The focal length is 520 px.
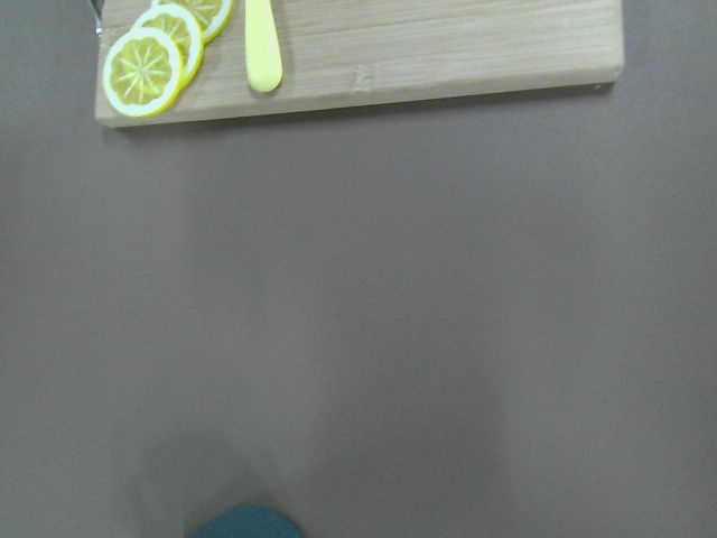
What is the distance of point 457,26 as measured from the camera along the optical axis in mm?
300

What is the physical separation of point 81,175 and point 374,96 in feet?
0.710

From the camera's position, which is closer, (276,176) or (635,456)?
(635,456)

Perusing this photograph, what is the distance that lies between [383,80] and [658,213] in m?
0.171

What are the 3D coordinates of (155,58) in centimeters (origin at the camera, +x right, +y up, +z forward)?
(-13.2, 13.5, 33.4)

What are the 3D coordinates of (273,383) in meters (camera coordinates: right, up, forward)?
(-0.053, -0.072, 0.320)

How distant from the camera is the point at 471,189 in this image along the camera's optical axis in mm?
306

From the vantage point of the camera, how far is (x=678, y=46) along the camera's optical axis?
288 mm

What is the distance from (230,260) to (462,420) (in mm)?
174

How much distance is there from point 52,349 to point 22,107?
0.598 feet

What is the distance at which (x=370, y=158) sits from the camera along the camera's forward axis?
1.053ft

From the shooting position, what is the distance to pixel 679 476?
0.878ft

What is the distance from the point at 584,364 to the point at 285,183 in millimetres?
207

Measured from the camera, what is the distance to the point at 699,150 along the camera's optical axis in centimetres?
28.1

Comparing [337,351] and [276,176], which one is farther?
[276,176]

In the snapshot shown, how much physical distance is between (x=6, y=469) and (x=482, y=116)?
0.395 meters

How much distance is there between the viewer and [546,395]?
0.286 meters

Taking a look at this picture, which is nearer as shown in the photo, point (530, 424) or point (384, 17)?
point (530, 424)

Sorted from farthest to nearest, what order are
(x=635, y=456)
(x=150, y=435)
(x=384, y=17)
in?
1. (x=150, y=435)
2. (x=384, y=17)
3. (x=635, y=456)

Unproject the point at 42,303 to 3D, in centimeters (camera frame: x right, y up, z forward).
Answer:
(-22.3, -2.5, 36.3)

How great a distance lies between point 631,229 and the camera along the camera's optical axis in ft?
0.935

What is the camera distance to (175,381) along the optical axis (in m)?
0.335

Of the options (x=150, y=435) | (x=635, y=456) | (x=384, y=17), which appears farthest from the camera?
(x=150, y=435)
